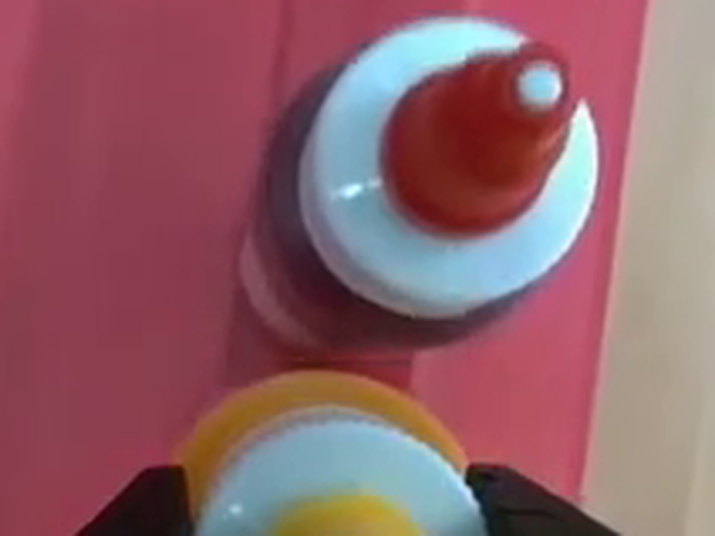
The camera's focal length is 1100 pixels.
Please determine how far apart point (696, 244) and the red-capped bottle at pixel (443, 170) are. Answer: 12.7 cm
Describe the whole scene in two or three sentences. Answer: Two squeeze-style bottles with white lids are seen from above on a pinkish-red surface, one with a red nozzle and the other with a yellow tip. The yellow-tipped one is cut off by the bottom edge of the photo, with a black gripper finger on either side of it. A pale beige area runs along the right side.
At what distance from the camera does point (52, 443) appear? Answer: 18.9 cm
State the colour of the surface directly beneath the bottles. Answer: The surface beneath the bottles is pinkish red.
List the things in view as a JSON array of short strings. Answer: ["bottle with a white lid and red nozzle", "bottle with a white lid and yellow tip", "pinkish-red surface", "beige surface", "black gripper fingers"]
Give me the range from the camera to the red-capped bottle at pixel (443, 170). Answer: 9.6 cm
